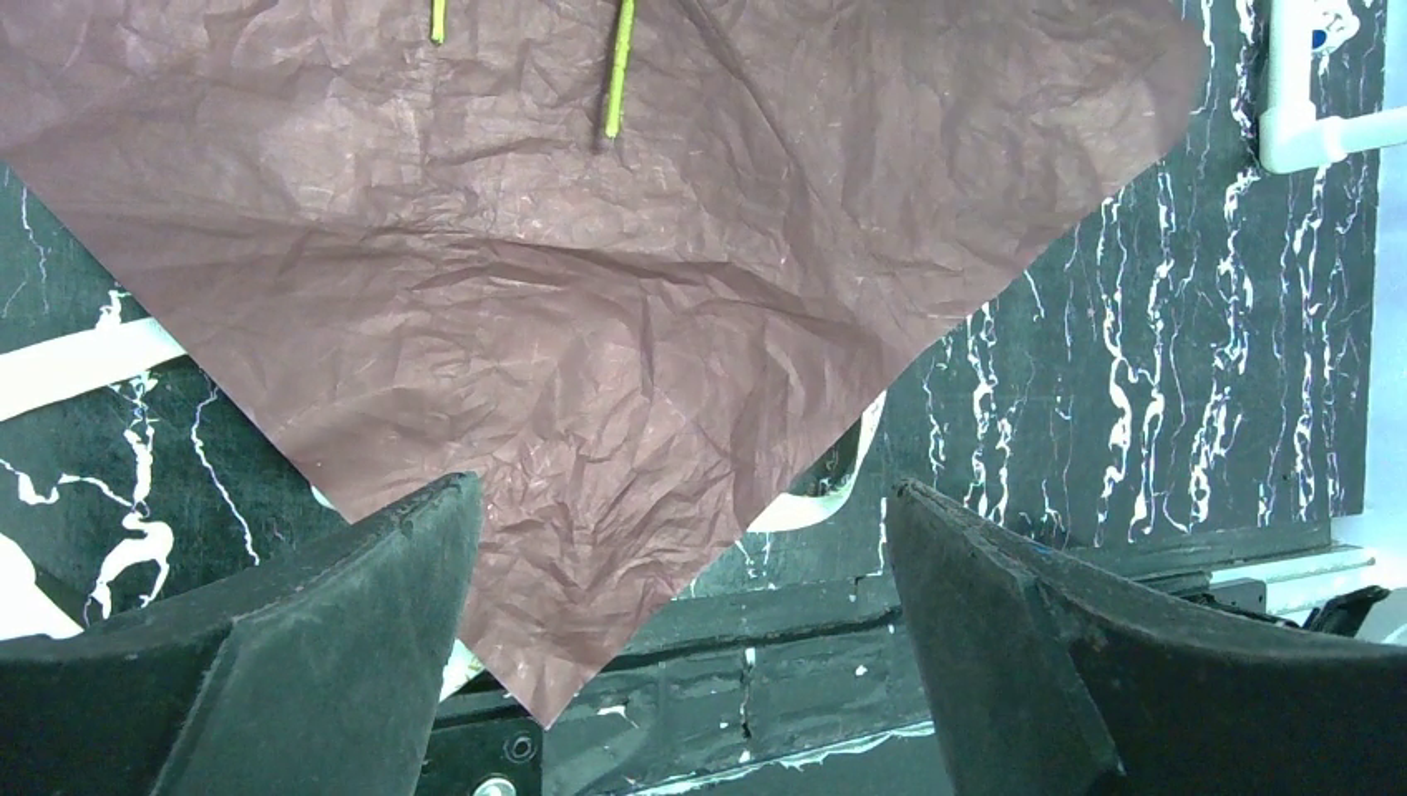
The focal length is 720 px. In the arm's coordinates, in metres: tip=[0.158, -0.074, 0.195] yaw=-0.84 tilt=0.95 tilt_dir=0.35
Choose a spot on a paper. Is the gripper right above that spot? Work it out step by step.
Paper: pixel (540, 307)
Where the gripper would land: (490, 436)
Offset right in the image ≈ 0.022 m
Offset up in the image ≈ 0.056 m
Image right, in the arm's axes = (cos(yaw), sin(yaw)) = (cos(-0.84), sin(-0.84)) = (0.667, -0.745)
Image up, in the arm's axes = (-sin(yaw), cos(yaw)) = (0.745, 0.667)
Move = offset right * image right + offset up * image up = 0.022 * (0.667, -0.745) + 0.056 * (0.745, 0.667) = (0.056, 0.021) m
New position = tip + move = (0.158, -0.074) + (0.056, 0.021) = (0.214, -0.053) m
Length of the move = sqrt(0.056^2 + 0.021^2) = 0.060 m
Lined up (within 0.02 m)? 0.060 >= 0.02, so no
